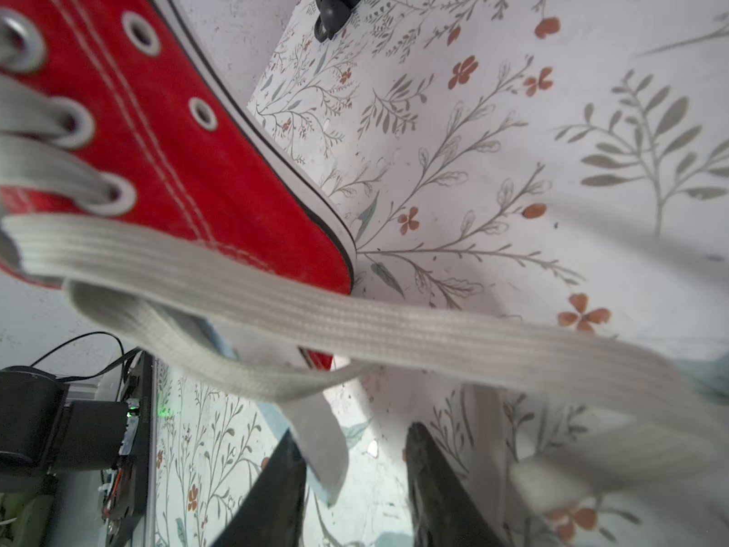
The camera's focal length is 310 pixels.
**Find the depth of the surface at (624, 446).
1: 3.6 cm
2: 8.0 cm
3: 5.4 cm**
2

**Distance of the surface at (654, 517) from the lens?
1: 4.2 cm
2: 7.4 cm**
2

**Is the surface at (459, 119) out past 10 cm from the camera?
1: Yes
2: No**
1

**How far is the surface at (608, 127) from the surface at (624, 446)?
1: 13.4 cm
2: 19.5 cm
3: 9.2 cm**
3

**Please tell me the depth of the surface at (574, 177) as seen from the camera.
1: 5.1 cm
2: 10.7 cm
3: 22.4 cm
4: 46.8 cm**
2

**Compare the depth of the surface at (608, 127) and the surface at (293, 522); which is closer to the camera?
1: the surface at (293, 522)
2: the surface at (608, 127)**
1

